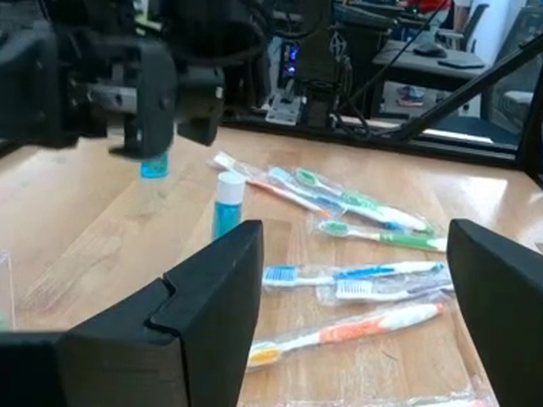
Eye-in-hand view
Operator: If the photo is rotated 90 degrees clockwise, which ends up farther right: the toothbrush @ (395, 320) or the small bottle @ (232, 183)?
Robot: the small bottle
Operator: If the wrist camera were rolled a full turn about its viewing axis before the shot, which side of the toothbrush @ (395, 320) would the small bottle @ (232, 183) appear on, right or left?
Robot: left
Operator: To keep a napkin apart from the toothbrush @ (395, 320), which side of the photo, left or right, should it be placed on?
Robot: left
